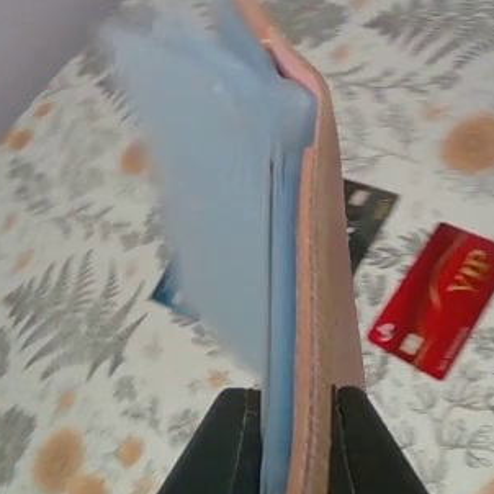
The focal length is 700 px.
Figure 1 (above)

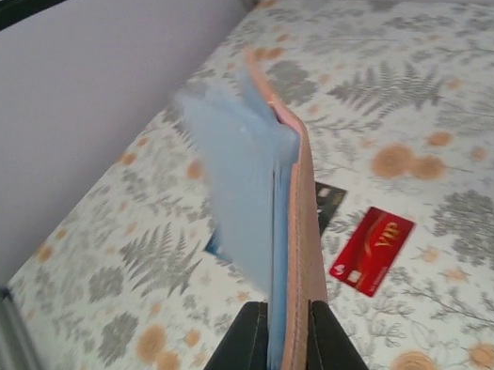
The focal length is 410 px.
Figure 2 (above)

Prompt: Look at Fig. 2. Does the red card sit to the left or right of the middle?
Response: right

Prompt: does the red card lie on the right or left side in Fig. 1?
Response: right

